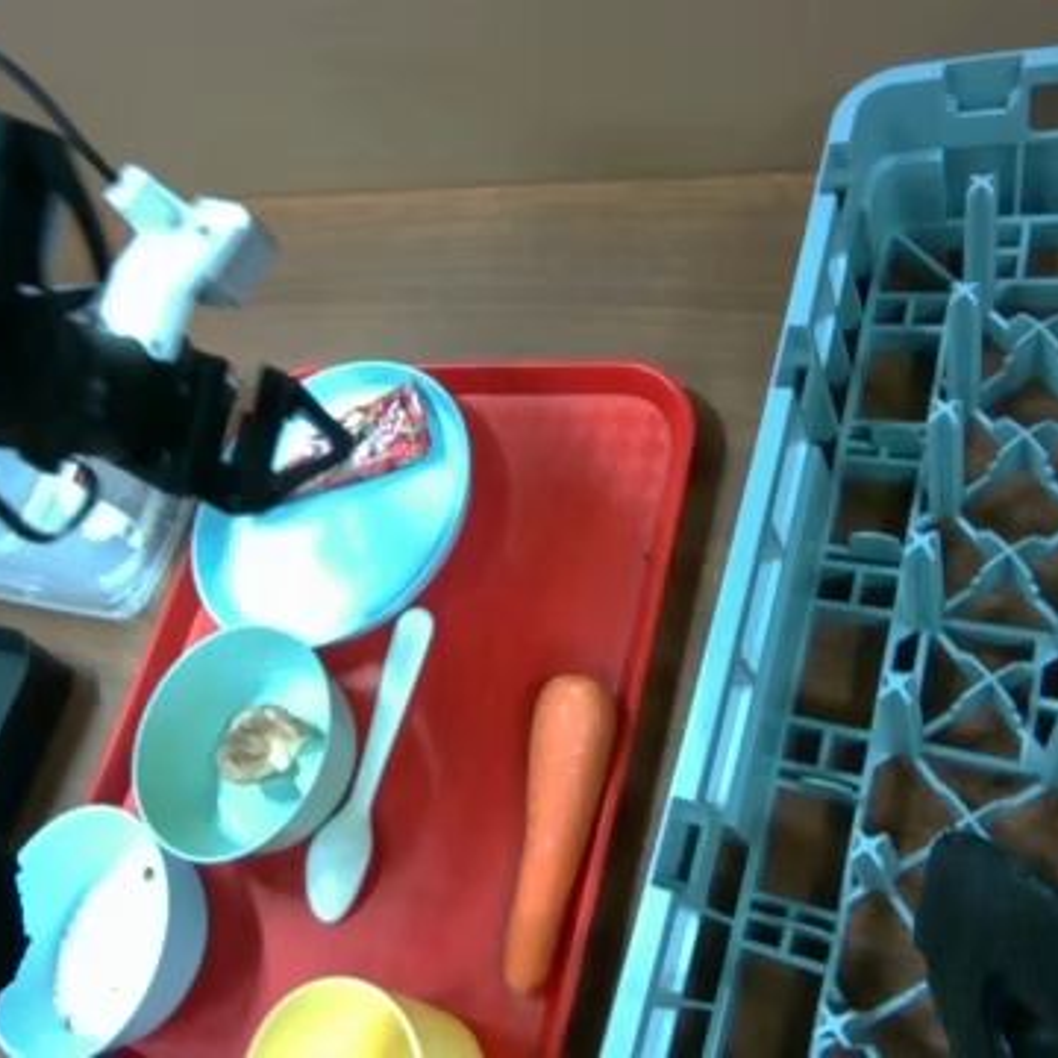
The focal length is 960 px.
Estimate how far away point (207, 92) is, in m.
0.648
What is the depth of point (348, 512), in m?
0.551
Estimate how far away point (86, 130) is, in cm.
73.9
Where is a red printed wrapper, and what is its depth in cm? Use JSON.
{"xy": [389, 424], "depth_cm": 54.8}
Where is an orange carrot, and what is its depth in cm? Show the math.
Position in the image: (571, 739)
Edges: (529, 990), (581, 677)
Size in the image = √((581 - 529)² + (990 - 677)²) = 317 px
True size ≈ 12.9 cm
Distance from the camera = focal length · true size / size in the image = 960 · 12.9 / 317 = 39.1 cm
